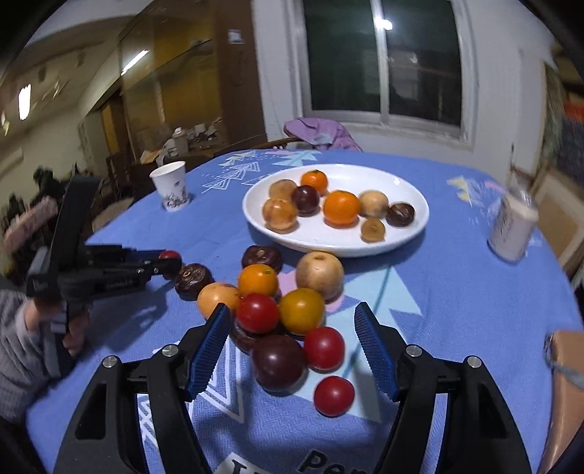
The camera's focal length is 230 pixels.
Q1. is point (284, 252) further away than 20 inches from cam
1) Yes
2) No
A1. 2

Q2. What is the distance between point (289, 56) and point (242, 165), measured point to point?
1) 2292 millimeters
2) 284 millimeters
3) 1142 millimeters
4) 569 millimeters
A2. 3

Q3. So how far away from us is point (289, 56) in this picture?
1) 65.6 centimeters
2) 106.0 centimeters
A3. 2

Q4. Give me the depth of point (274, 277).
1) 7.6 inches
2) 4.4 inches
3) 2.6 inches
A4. 1

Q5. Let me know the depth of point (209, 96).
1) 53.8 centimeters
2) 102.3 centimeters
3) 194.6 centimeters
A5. 2

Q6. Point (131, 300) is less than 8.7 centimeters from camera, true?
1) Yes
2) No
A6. 2

